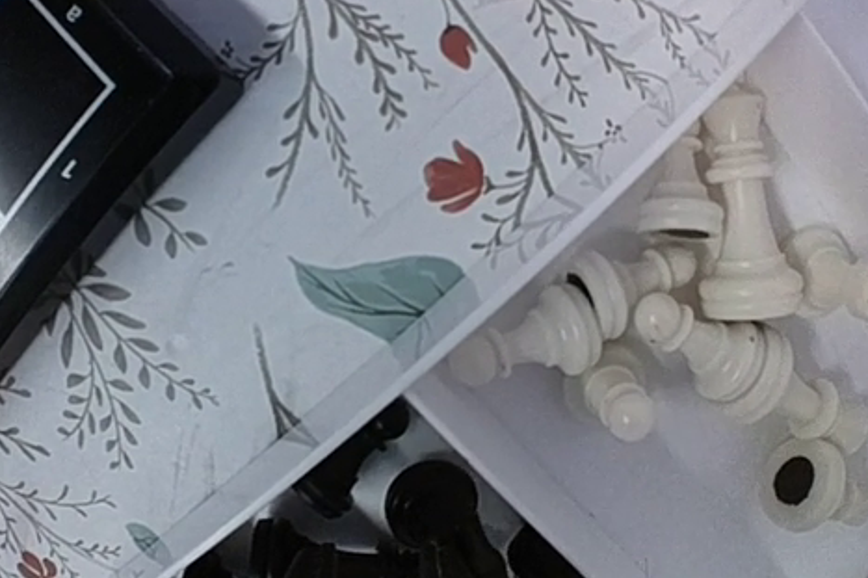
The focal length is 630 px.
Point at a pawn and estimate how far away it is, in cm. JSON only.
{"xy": [329, 484], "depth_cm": 10.6}
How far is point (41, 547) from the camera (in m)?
0.129
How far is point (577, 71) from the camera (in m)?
0.109
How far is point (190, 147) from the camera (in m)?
0.115
